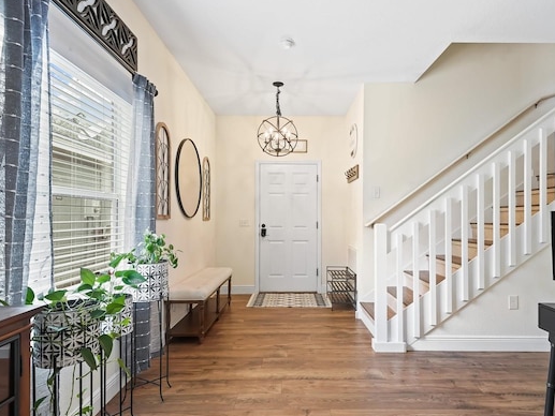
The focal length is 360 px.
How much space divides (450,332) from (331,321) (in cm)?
124

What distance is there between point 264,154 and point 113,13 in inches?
126

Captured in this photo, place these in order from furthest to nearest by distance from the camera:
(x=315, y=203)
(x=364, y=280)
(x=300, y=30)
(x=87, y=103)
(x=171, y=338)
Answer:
(x=315, y=203)
(x=364, y=280)
(x=171, y=338)
(x=300, y=30)
(x=87, y=103)

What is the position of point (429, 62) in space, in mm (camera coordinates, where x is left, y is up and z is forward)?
(-1439, 1369, 3288)

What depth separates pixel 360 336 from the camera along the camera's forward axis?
3.35m

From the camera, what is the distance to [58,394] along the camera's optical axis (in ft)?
5.66

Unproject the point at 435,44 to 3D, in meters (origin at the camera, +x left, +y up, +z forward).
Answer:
(-1.34, 1.38, 2.95)

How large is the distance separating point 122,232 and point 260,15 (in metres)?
1.81

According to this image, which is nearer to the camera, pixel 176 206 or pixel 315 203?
pixel 176 206

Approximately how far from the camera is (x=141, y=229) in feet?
8.08

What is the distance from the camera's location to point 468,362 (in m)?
2.71

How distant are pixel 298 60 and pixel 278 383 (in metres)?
2.72

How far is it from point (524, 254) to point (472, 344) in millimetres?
881

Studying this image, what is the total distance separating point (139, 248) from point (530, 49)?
4291mm

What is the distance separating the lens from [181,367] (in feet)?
8.94

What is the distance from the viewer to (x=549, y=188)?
3.23m

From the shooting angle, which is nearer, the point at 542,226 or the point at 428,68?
the point at 542,226

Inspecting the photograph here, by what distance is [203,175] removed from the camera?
14.6 feet

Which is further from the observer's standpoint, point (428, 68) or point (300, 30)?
point (428, 68)

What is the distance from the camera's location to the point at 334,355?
9.48 feet

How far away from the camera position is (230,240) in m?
5.35

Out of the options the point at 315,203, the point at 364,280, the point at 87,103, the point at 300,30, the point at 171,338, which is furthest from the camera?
the point at 315,203

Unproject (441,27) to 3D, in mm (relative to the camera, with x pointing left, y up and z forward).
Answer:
(-1262, 1386, 2673)
